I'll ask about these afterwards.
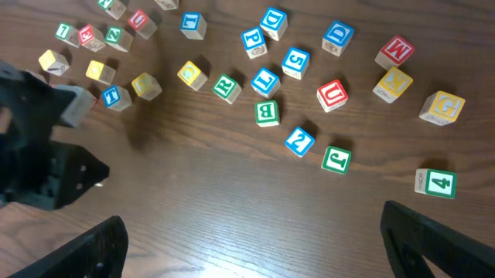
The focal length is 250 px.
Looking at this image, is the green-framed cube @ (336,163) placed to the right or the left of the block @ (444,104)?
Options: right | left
left
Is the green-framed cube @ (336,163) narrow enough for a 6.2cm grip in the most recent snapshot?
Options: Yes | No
Yes
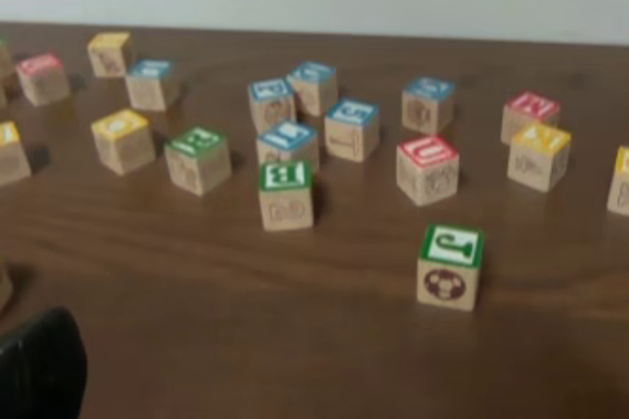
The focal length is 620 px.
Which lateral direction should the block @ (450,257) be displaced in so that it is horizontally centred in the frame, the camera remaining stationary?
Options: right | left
left
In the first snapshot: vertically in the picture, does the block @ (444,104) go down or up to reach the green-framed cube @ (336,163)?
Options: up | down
down
